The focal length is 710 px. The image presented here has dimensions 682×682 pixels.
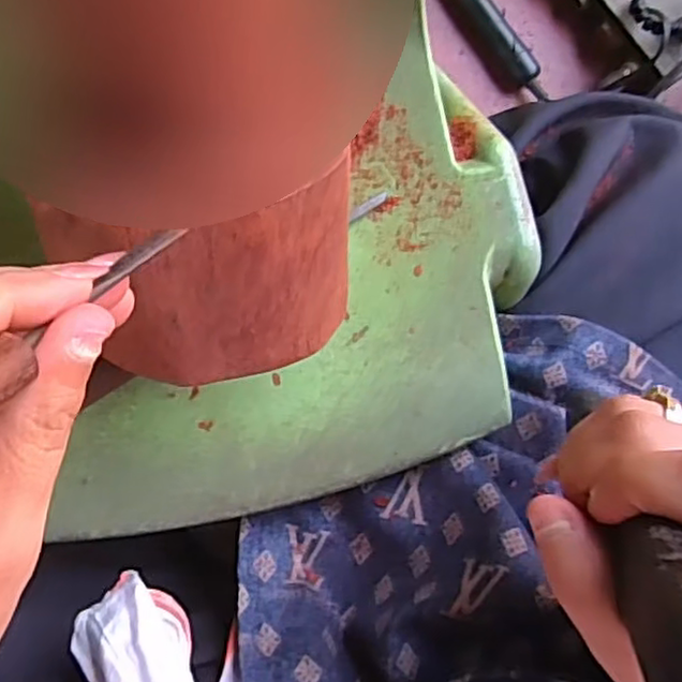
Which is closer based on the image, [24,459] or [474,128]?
[24,459]

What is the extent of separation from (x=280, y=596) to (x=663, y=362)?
22.6cm

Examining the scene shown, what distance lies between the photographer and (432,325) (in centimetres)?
34.0

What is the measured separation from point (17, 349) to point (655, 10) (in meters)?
0.585

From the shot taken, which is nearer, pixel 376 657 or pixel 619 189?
pixel 376 657

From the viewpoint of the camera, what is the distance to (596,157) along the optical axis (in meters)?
0.375

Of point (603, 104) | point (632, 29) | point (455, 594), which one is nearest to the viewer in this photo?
point (455, 594)

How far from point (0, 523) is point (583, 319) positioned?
29.9 cm

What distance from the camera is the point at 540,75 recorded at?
0.616 meters

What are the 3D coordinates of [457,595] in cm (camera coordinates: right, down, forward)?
(5.0, 10.9, 32.3)

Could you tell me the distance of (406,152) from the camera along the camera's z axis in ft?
1.131

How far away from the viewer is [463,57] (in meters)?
0.605

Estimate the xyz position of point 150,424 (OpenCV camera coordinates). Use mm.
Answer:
(-88, 37, 326)

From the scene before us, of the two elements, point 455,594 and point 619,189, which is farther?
point 619,189

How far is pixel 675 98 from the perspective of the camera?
63.9cm

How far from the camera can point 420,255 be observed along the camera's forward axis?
13.43 inches

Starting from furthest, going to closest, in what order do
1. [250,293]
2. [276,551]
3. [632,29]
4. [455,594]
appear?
[632,29] > [276,551] > [455,594] > [250,293]

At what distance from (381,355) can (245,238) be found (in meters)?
0.134

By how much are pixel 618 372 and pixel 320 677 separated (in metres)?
0.202

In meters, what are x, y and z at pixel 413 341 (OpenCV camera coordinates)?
(0.034, -0.001, 0.340)

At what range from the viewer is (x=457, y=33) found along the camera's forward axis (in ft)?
1.958

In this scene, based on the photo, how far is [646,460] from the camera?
20.5 cm

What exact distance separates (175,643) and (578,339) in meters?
0.237
